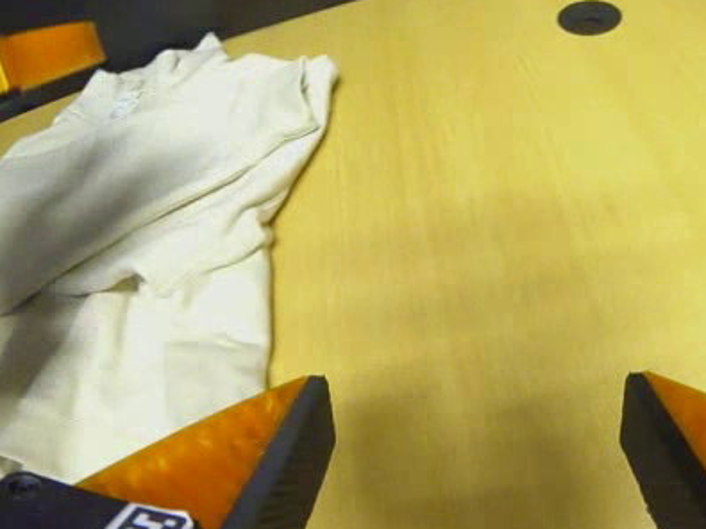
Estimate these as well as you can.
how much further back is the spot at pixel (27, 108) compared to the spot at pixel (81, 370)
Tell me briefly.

By about 27.9 cm.

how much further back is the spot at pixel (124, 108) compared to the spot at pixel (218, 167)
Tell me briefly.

By about 10.8 cm.

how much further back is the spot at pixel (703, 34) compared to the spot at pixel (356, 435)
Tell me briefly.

By about 6.1 cm.

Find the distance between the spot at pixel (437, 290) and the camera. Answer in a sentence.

The spot at pixel (437, 290) sits about 33.0 cm away.

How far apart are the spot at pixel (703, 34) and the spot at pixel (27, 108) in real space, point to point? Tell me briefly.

Approximately 76.6 cm.

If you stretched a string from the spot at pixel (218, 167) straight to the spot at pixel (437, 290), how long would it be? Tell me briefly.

Straight line: 20.5 cm.

